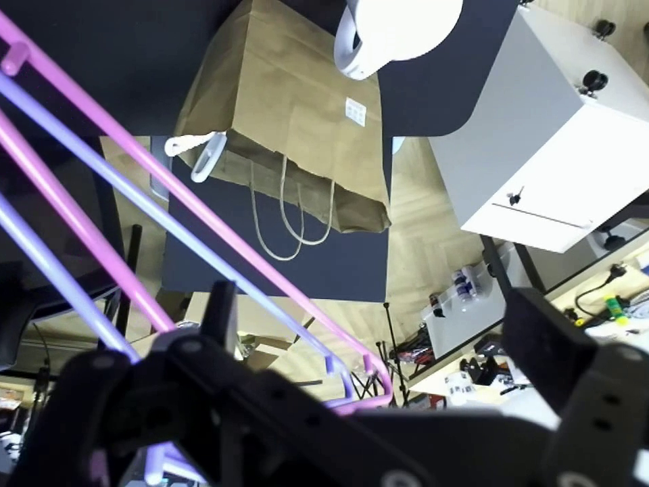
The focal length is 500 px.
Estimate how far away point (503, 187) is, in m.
1.355
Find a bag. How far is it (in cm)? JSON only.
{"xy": [284, 119], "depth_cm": 61.7}
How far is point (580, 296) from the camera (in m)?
1.543
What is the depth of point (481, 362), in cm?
184.6
